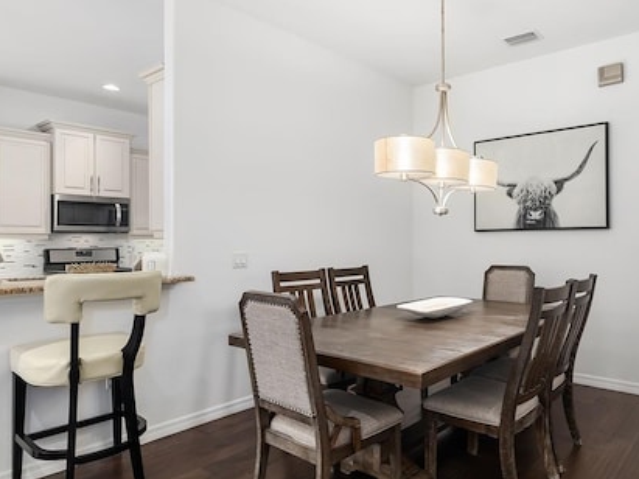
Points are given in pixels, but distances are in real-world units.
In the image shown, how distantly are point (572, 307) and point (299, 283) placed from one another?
188 cm

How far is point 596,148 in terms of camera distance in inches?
148

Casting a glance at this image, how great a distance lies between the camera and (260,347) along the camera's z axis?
2.01 meters

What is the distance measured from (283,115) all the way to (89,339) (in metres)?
2.12

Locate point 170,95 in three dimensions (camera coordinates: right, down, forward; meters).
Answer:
(-0.91, -0.89, 3.25)

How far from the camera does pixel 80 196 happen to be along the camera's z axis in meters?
5.61

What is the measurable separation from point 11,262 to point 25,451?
11.6ft

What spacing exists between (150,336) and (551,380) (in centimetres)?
229

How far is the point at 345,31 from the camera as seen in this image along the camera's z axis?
387 cm

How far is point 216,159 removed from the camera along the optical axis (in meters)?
3.44

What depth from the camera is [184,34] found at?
10.8 ft

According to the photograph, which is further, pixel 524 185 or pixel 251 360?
pixel 524 185

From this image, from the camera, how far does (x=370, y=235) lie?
4608 mm

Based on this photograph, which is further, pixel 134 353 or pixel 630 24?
pixel 630 24

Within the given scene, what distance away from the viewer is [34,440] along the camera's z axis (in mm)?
2600

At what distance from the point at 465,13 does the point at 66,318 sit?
10.1 ft

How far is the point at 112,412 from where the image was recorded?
2631mm

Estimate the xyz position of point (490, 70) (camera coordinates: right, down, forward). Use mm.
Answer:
(1588, -1557, 4445)

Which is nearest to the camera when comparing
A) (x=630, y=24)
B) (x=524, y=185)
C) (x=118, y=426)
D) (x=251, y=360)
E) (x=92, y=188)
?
(x=251, y=360)

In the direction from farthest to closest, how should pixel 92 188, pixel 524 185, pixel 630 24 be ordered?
pixel 92 188 → pixel 524 185 → pixel 630 24

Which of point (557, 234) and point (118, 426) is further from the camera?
point (557, 234)

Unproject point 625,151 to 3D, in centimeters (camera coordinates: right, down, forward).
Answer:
(240, -69, 362)

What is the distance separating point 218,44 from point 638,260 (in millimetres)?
3453
